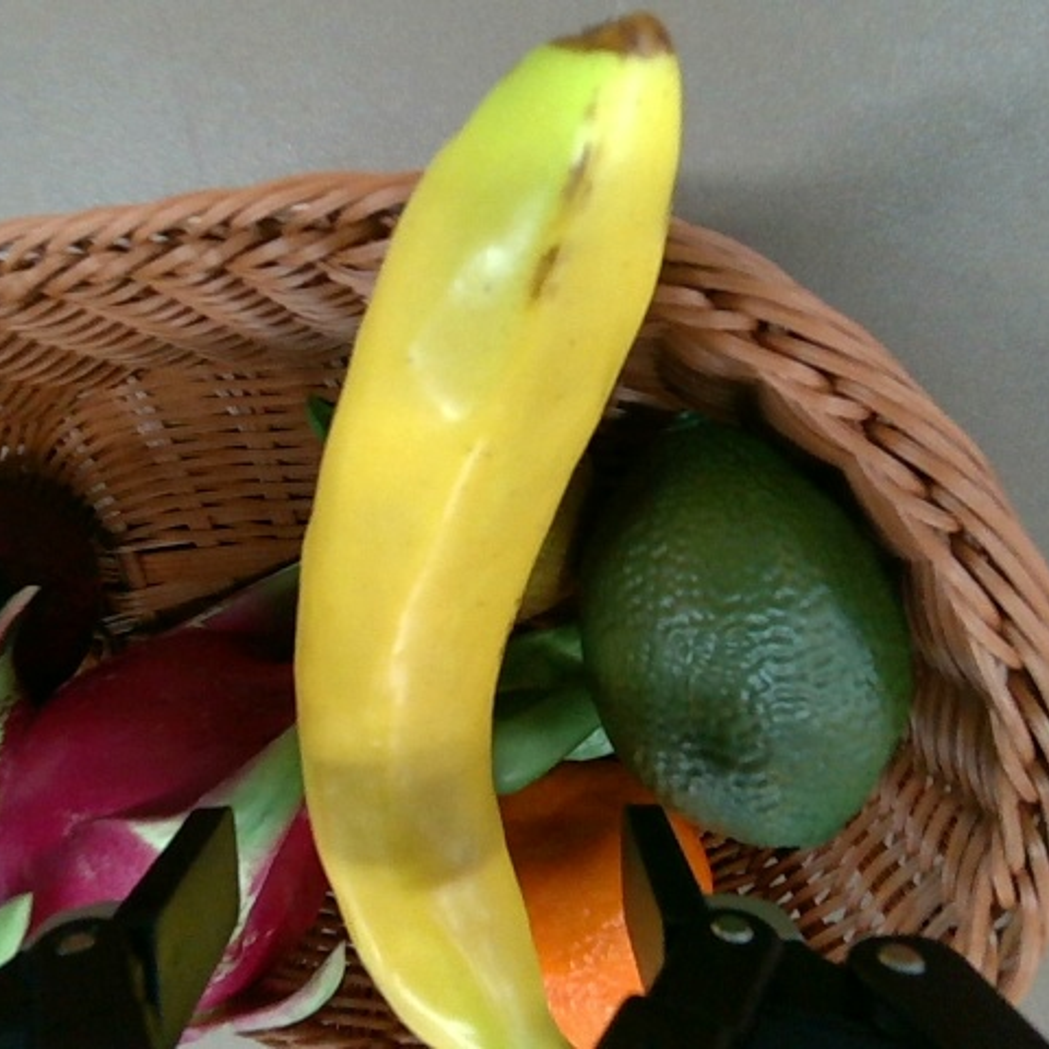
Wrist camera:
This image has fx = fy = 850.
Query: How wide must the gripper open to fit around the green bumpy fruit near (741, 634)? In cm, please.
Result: 6.9 centimeters
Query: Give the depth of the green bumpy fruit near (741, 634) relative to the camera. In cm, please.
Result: 15.0 centimeters
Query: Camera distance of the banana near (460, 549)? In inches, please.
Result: 5.3 inches
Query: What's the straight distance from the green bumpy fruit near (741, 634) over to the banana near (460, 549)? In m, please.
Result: 0.054 meters
